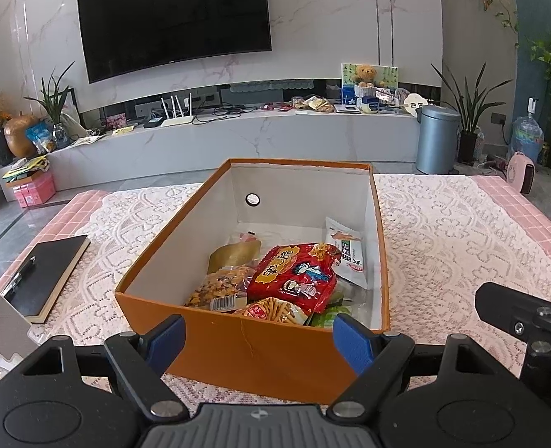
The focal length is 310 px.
In this picture, how far from the camera is the gold pouch at (232, 253)? In centimetres, please. Return JSON.

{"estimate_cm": 37.3}

The orange cardboard box at (257, 354) is it farther from camera than the pen at (19, 278)? Return JSON.

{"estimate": false}

Nearer to camera: the surface at (140, 328), or the black notebook at (46, 275)? Return JSON.

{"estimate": "surface at (140, 328)"}

Looking at this photo, would you say the surface at (141, 433) is nearer to the camera than the red noodle packet at (293, 278)? Return JSON.

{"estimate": true}

please estimate depth for the surface at (205, 381)
In centimetres, please. Return JSON.

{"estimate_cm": 26.2}

Tell me which of the surface at (424, 79) and the surface at (171, 234) is more distant from the lens. Return JSON.

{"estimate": "surface at (424, 79)"}

Range to the phone stand at (4, 334)? In centimetres, please. Return JSON.

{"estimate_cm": 23.5}

